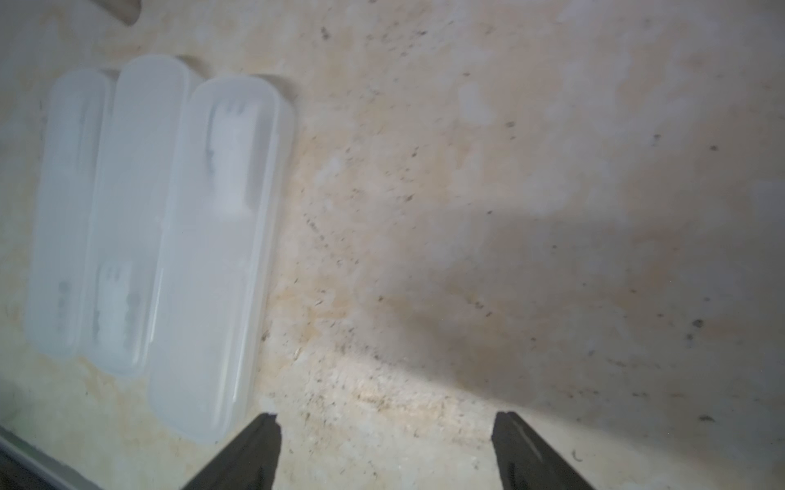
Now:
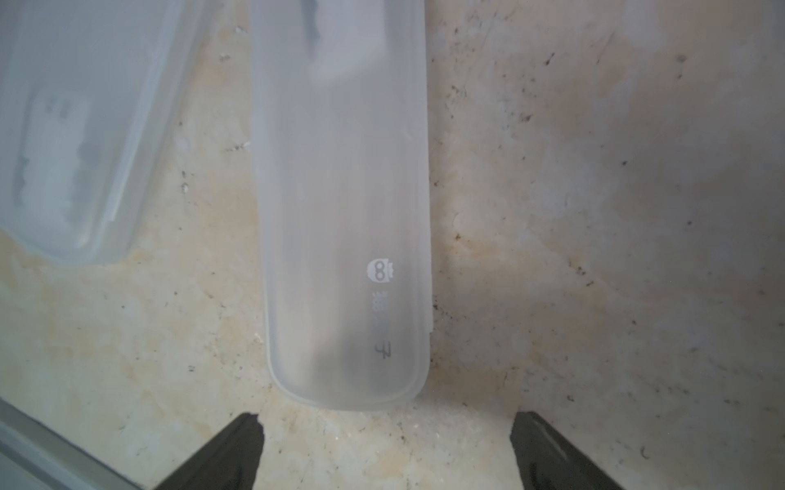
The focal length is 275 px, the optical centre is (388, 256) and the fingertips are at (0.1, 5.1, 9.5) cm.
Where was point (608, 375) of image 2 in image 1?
[526, 389]
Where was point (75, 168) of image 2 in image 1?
[125, 312]
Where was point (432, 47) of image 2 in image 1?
[334, 166]
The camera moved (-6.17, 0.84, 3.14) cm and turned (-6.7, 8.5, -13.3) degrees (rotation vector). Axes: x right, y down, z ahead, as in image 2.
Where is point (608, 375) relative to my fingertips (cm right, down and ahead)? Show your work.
In image 1: (526, 389)
Lens distortion: small
Corrected for the turn = (526, 389) rotated by (6.7, -8.5, 13.3) degrees = (446, 366)
Disparity in x = 446 - 608 = -162 px
Pixels from centre = 446 - 388 = 58 px
Depth = (focal length * move right - pixels from centre * move ahead) / disparity = (275 * (-6.17) - 58 * 3.14) / (-162) = (-1696.75 - 182.12) / (-162) = -1878.87 / (-162) = 11.6 cm
Right of the camera ≈ 9.3 cm
Down from the camera ≈ 4.7 cm
From the fingertips = (right, down, depth) - fingertips = (9.3, 4.7, 11.6) - (0.1, 5.1, 9.5) = (9.2, -0.4, 2.1) cm
If I closed now, would that point be between the fingertips? no
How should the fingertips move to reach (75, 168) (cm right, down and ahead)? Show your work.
In image 1: (125, 312)
Lens distortion: small
Corrected for the turn = (125, 312) rotated by (6.7, -8.5, 13.3) degrees = (32, 209)
Disparity in x = 32 - 75 = -43 px
Pixels from centre = 32 - 388 = -356 px
Depth = (focal length * move right - pixels from centre * move ahead) / disparity = (275 * (-6.17) - (-356) * 3.14) / (-43) = (-1696.75 - (-1117.84)) / (-43) = -578.91 / (-43) = 13.5 cm
Right of the camera ≈ -15.4 cm
Down from the camera ≈ -4.1 cm
From the fingertips = (right, down, depth) - fingertips = (-15.4, -4.1, 13.5) - (0.1, 5.1, 9.5) = (-15.5, -9.2, 4.0) cm
If I closed now, would that point be between the fingertips? no
